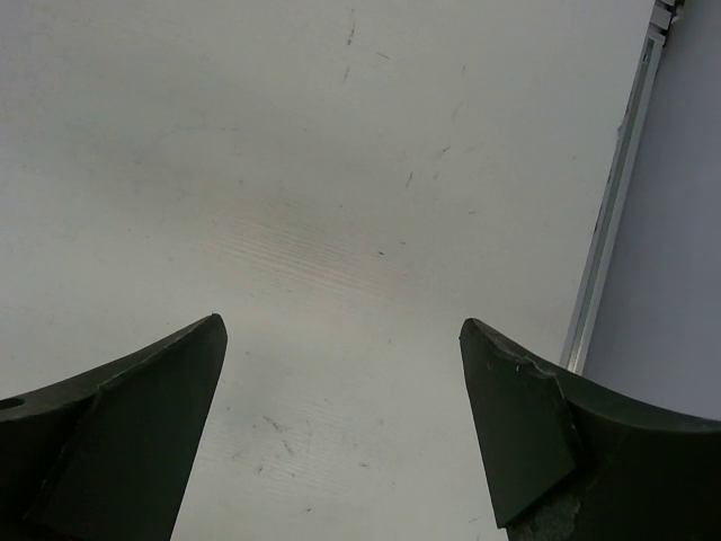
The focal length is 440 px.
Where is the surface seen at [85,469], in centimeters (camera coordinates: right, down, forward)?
(-4.6, 3.2, 7.3)

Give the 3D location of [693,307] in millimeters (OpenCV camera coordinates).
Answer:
(266, 24, 349)

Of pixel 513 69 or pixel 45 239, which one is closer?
pixel 45 239

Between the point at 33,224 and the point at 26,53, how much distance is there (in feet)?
0.417

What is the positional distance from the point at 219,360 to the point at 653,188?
1.495 ft

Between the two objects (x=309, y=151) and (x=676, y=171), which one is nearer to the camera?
(x=309, y=151)

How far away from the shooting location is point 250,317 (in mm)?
347

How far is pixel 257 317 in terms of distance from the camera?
1.141 ft

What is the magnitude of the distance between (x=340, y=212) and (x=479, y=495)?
26.9cm

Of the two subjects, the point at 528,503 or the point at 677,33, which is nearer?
the point at 528,503

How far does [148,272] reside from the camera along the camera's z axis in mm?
333

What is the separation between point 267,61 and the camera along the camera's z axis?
0.360 metres

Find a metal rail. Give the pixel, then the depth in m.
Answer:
[614, 225], 0.441 m

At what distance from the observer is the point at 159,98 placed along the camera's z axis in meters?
0.341

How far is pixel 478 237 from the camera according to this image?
39.2cm

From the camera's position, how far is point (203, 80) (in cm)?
34.9

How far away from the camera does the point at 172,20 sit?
13.62 inches

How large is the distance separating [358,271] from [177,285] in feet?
0.467
